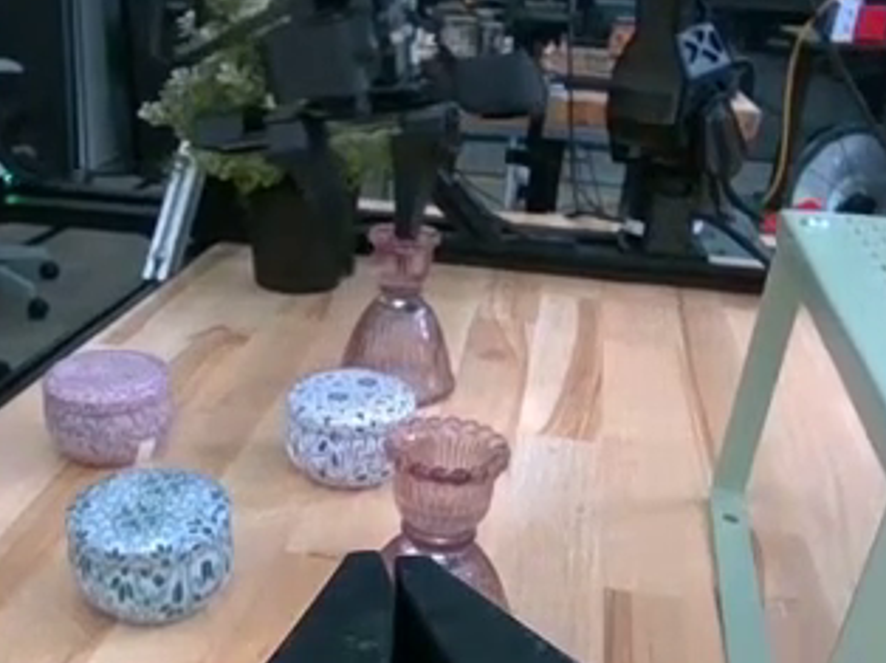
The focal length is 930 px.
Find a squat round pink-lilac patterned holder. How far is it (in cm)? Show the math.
Pixel: (108, 385)
Opposite edges: (46, 409), (170, 409)
Apparent size = 170 - 46 = 124 px
Physical size: about 5.8 cm
Depth = focal length * physical size / apparent size = 930 * 5.8 / 124 = 43.5 cm
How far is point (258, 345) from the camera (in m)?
0.597
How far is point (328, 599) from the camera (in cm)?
9.2
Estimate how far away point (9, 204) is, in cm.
84.9
